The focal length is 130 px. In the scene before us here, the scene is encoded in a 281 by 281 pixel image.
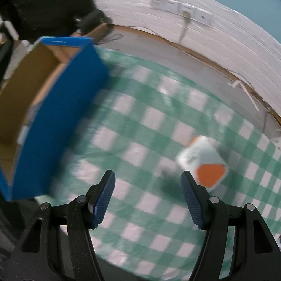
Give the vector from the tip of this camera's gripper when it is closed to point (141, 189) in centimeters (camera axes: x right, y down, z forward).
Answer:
(-0.7, 4.9, 9.2)

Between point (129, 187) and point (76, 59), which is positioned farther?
point (129, 187)

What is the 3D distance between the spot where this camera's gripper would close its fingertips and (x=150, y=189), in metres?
0.10

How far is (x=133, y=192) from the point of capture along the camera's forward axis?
221 millimetres

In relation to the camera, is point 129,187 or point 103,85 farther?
point 103,85

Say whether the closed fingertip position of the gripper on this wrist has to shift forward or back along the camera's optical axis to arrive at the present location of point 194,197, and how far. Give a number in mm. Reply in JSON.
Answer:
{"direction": "back", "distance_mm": 48}

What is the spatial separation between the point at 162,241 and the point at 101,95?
1.024 ft

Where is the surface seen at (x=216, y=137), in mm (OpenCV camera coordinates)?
(141, -5, 218)

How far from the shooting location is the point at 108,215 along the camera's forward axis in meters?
0.21

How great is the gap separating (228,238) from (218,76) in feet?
2.58

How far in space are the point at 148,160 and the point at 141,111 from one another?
8.7 cm

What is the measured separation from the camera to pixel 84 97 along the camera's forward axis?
225 millimetres

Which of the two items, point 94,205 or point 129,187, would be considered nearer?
point 94,205

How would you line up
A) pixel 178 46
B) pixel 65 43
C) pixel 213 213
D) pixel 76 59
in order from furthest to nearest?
1. pixel 178 46
2. pixel 65 43
3. pixel 76 59
4. pixel 213 213

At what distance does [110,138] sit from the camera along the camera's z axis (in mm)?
226

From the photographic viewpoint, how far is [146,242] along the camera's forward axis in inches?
7.89

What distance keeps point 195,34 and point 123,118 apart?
0.68m

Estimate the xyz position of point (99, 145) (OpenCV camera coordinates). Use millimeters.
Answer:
(-71, 8, 223)

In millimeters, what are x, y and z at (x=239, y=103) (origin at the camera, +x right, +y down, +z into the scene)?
(567, -216, 590)

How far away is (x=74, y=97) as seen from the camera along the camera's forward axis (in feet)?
0.66

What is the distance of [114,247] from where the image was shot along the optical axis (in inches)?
7.63

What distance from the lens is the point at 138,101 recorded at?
0.23 metres

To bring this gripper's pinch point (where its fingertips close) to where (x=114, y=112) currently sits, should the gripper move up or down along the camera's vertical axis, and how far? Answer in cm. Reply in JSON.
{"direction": "up", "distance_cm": 8.5}

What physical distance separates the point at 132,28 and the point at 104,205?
1046 mm

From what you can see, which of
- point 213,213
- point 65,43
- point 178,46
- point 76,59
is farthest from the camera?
point 178,46

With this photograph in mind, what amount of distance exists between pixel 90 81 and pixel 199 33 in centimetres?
66.4

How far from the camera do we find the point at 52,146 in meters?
0.20
